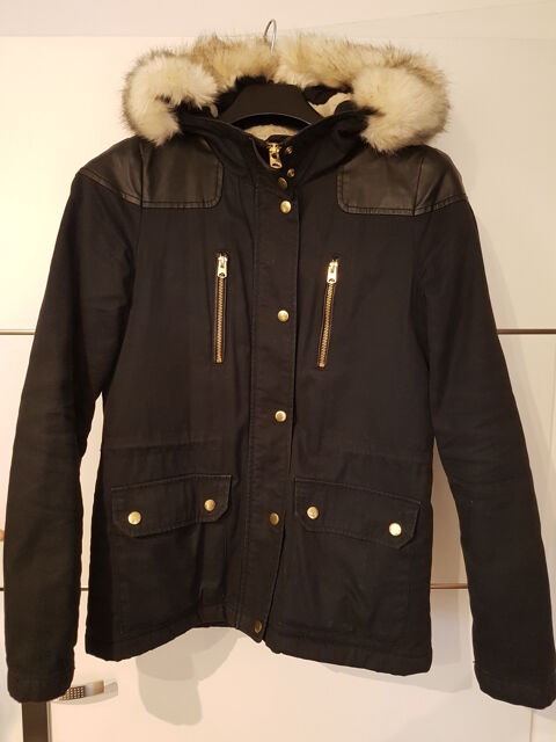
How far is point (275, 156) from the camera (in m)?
0.671
